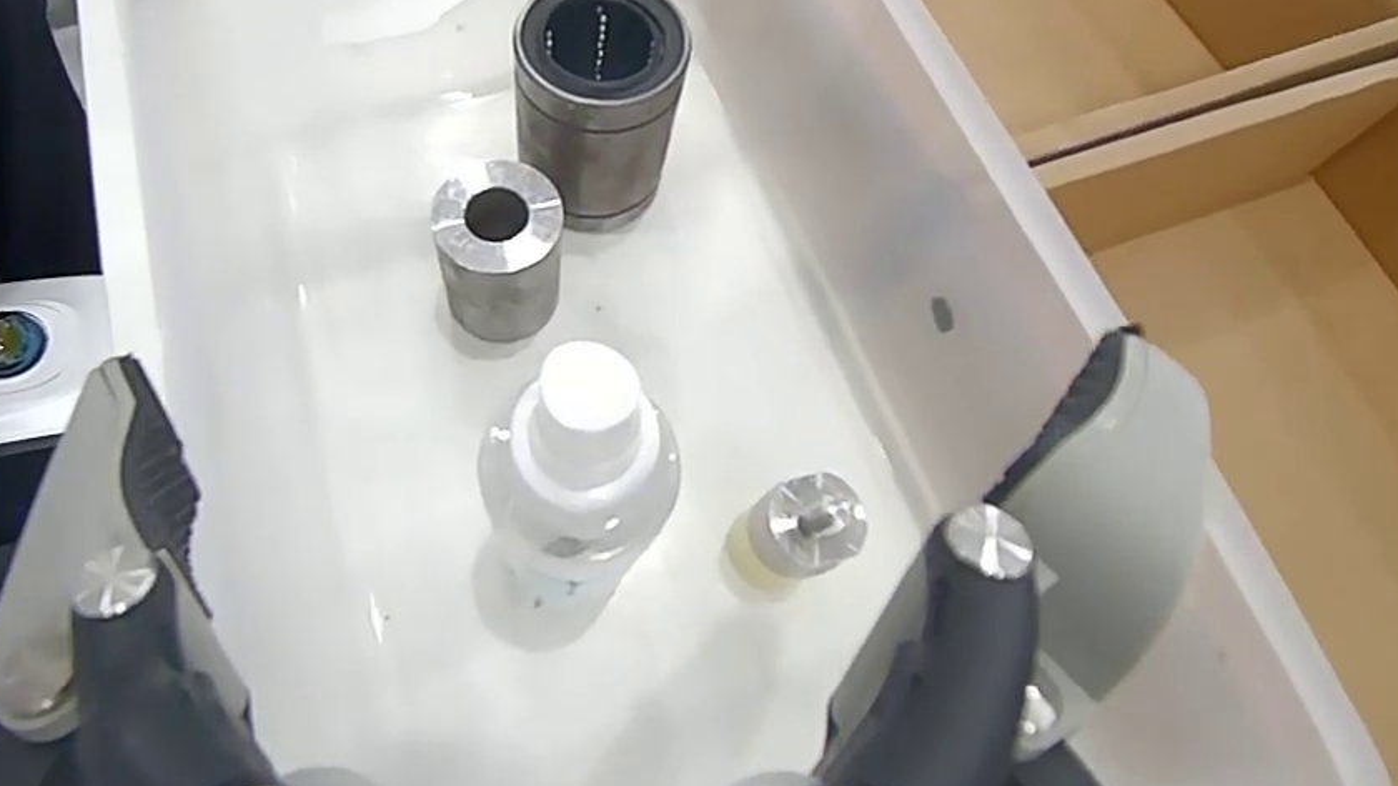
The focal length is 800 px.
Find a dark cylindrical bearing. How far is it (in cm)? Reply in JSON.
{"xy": [601, 107], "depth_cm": 21.7}
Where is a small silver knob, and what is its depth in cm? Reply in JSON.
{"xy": [813, 528], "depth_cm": 19.4}
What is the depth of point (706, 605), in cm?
23.0
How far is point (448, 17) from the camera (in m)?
0.267
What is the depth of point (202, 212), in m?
0.203
